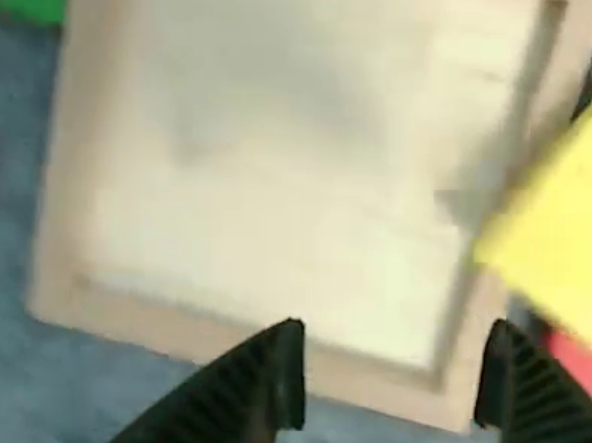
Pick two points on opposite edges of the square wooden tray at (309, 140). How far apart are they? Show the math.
Real size ≈ 11.3 cm
Edges: (60, 64), (504, 187)
Apparent size = √((504 − 60)² + (187 − 64)²) = 461 px
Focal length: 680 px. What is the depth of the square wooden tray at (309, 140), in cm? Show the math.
Depth = focal length × real size / apparent size = 680 × 11.3 / 461 = 16.7 cm
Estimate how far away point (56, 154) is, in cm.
17.2
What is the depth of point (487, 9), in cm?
16.1
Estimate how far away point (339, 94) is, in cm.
16.9
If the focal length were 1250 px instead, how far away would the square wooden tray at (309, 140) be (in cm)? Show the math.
Depth = focal length × real size / apparent size = 1250 × 11.3 / 461 = 30.6 cm
